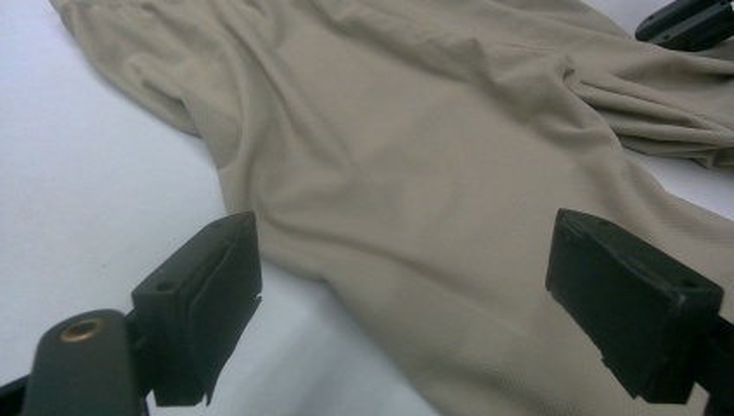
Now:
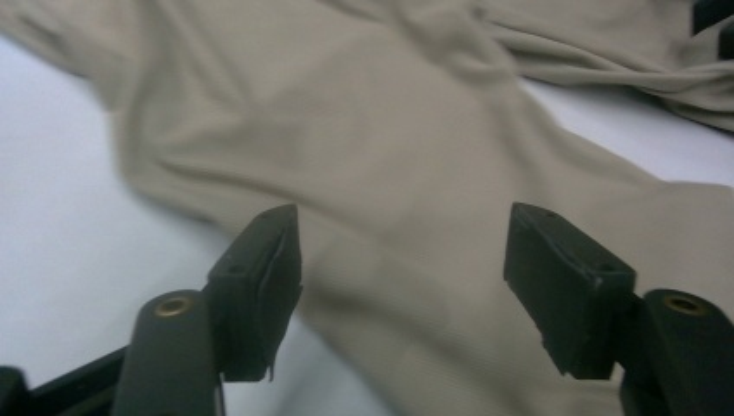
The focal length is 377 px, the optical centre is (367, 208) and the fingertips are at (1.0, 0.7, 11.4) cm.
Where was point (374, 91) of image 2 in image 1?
[468, 150]
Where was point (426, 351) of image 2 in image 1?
out of view
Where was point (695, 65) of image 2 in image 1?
out of view
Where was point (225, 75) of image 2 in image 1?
[326, 134]
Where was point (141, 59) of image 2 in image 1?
[250, 121]
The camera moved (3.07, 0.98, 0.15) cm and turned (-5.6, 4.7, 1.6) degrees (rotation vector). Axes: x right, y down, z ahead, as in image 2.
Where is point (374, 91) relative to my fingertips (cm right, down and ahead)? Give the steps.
Match in image 1: (468, 150)
Lens distortion: small
With the camera's turn undone = (468, 150) rotated by (5.6, -4.7, -1.6) degrees = (435, 111)
Shift in x = 435 − 374 = 61 px
Pixels from centre = 435 − 367 = 68 px
Depth = (focal length × move right − pixels from centre × move ahead) / shift = (377 × 3.07 − 68 × 0.15) / 61 = (1157.39 − 10.2) / 61 = 1147.19 / 61 = 18.8 cm
Right of the camera = (x − centre x) × depth / focal length = (374 − 367) × 18.8 / 377 = 0.3 cm
Down from the camera = (y − centre y) × depth / focal length = (91 − 208) × 18.8 / 377 = -5.8 cm
Offset = (right, down, depth) − fingertips = (0.3, -5.8, 18.8) − (1.0, 0.7, 11.4) = (-0.7, -6.5, 7.4) cm
Between the fingers? no
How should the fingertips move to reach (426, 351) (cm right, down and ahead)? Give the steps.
Match in image 1: out of view, so can't triangulate
Depth by eye ≈ 12.9 cm
Right of the camera = (x − centre x) × depth / focal length = (426 − 367) × 12.9 / 377 = 2.0 cm
Down from the camera = (y − centre y) × depth / focal length = (351 − 208) × 12.9 / 377 = 4.9 cm
Offset = (right, down, depth) − fingertips = (2.0, 4.9, 12.9) − (1.0, 0.7, 11.4) = (1.0, 4.2, 1.5) cm
Between the fingers? no
